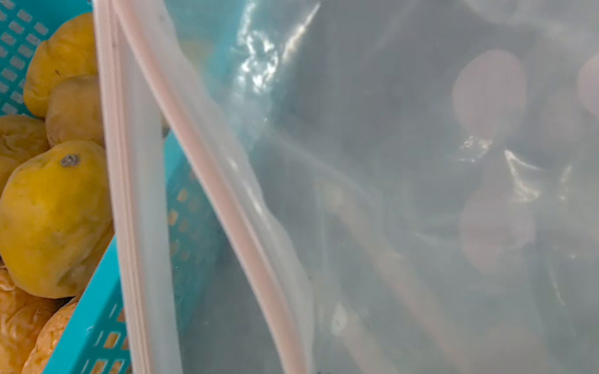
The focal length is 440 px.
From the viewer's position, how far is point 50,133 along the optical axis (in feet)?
0.920

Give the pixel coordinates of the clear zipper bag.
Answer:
(573, 99)

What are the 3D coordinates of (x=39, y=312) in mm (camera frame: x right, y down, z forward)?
(-144, 64, 252)

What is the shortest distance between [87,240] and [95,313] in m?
0.075

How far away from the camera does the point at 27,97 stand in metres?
0.327

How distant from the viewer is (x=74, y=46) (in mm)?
319

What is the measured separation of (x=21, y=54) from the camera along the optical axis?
1.138ft

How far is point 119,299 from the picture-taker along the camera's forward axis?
0.557 feet

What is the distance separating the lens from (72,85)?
0.285 metres

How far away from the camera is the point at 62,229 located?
0.218 meters

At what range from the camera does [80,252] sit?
22.6 cm

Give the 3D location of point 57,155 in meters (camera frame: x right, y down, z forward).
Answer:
(-0.122, -0.016, 0.223)
